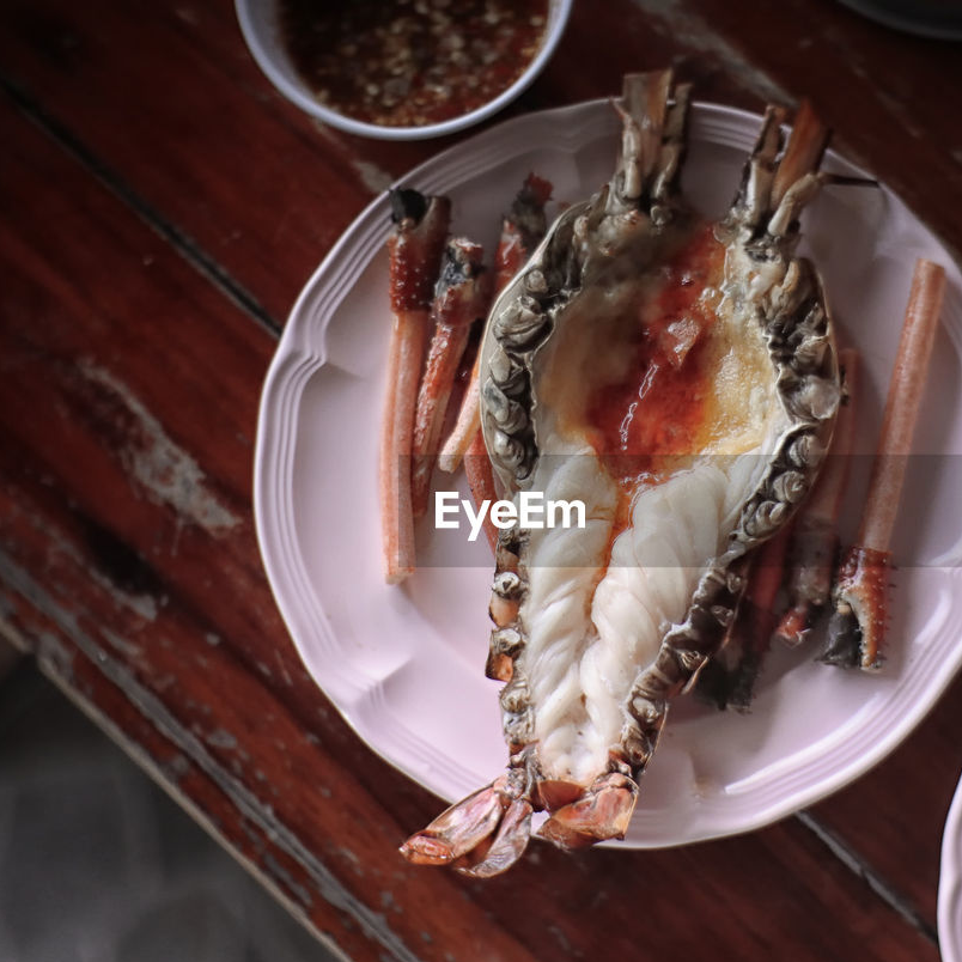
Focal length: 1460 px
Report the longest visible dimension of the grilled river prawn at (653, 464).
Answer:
22.8cm.
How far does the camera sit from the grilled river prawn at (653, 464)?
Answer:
42.1cm.
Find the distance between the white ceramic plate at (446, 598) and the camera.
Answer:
44.6cm.
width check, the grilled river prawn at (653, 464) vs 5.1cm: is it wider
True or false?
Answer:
True.
